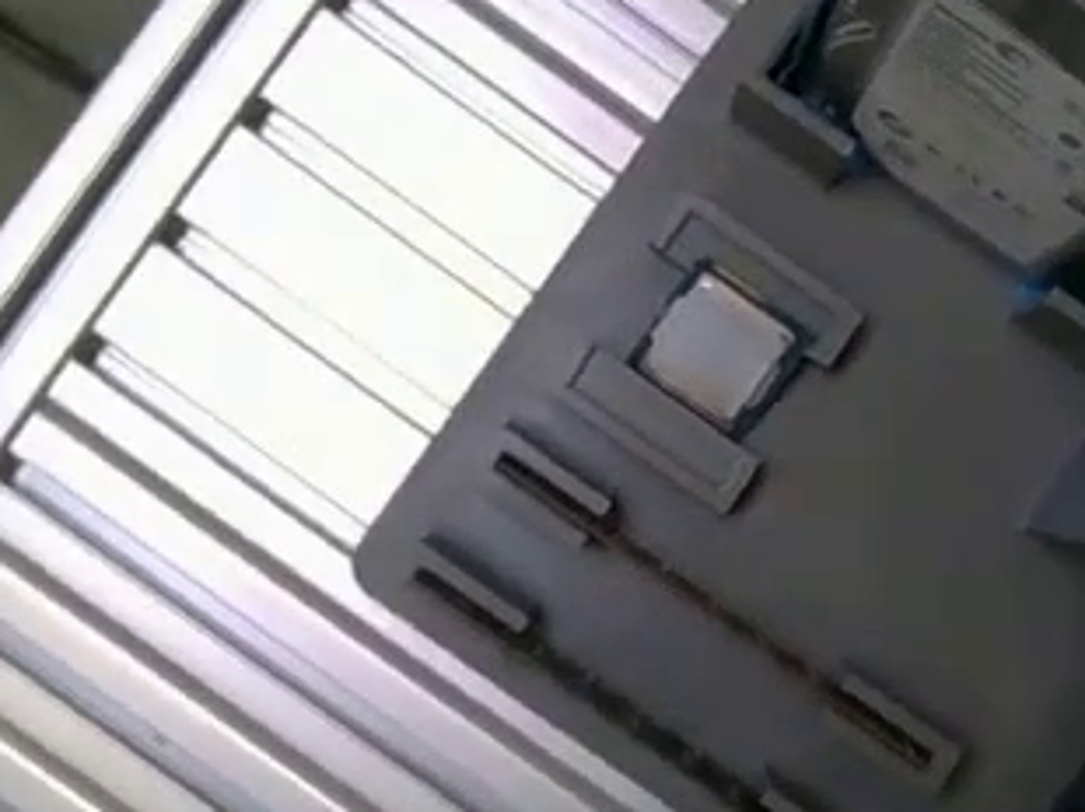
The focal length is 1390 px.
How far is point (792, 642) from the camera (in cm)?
36.9
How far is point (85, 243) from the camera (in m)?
0.374
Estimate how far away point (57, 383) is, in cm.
37.5
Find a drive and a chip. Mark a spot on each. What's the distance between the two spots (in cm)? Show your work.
Drive: at (1051, 106), depth ~ 26.5 cm
Chip: at (712, 341), depth ~ 36.0 cm
Gap in the image plane ~ 7.2 cm
Depth gap = 36.0 - 26.5 = 9.5 cm
Total distance = sqrt(gap in the image plane**2 + depth gap**2) = sqrt(7.2**2 + 9.5**2) = 11.9 cm
